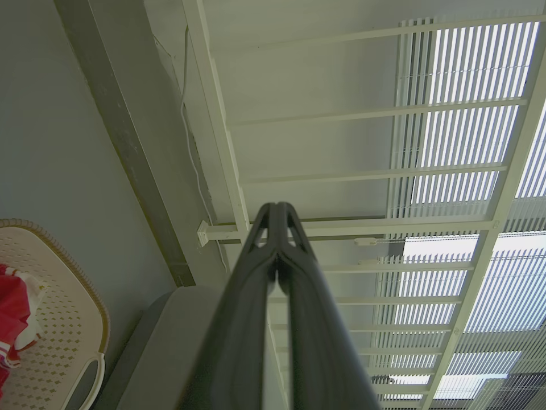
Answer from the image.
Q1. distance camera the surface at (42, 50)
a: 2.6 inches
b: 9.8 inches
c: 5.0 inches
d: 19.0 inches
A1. d

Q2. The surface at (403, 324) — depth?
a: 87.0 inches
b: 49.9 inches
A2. b

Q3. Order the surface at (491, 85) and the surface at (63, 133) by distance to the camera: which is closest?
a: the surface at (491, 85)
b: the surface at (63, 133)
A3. b

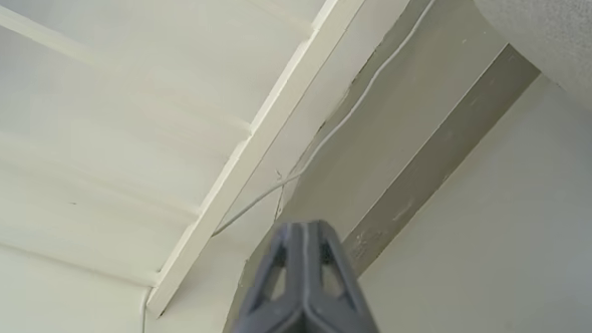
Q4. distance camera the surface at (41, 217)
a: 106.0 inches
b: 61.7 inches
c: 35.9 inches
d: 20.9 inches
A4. c

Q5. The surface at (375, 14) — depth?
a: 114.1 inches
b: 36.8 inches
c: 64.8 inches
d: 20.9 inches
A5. b

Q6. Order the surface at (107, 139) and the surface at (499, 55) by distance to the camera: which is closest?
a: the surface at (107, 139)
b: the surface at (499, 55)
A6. b

